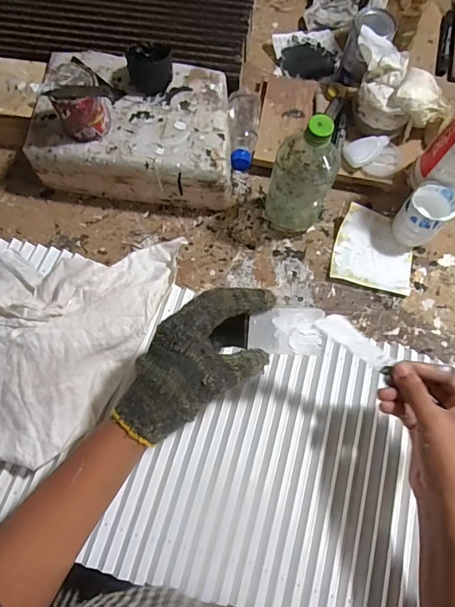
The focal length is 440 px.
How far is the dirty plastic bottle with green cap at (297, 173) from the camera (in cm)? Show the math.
Edges: (323, 113), (283, 232)
True span: about 16.6 cm
Apparent span = sqrt((323 - 283)^2 + (232 - 113)^2) = 126 px
Depth = focal length * true span / apparent span = 440 * 16.6 / 126 = 58.0 cm
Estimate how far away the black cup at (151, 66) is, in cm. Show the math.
Edges: (149, 43), (149, 96)
True span: about 7.3 cm
Apparent span = 96 - 43 = 53 px
Depth = focal length * true span / apparent span = 440 * 7.3 / 53 = 60.6 cm
